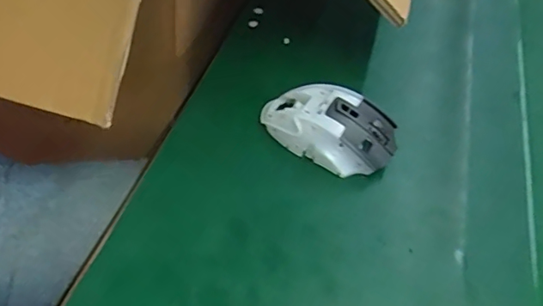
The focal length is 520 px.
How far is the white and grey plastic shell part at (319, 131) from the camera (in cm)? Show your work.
Edge pixels: (269, 100), (389, 160)
True size ≈ 11.4 cm
Size in the image = √((389 - 269)² + (160 - 100)²) = 134 px
Distance from the camera = focal length · true size / size in the image = 520 · 11.4 / 134 = 44.2 cm
